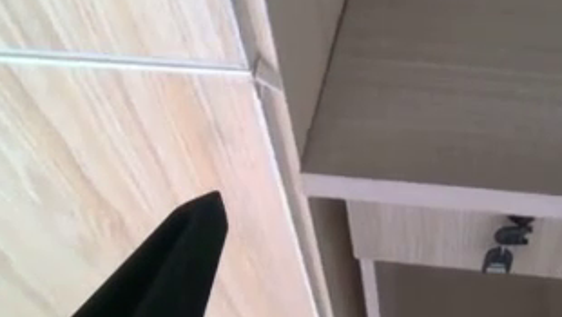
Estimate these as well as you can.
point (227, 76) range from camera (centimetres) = 37
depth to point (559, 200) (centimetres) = 40
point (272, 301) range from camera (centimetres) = 60
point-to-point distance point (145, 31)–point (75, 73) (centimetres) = 6
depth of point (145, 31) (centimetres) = 36
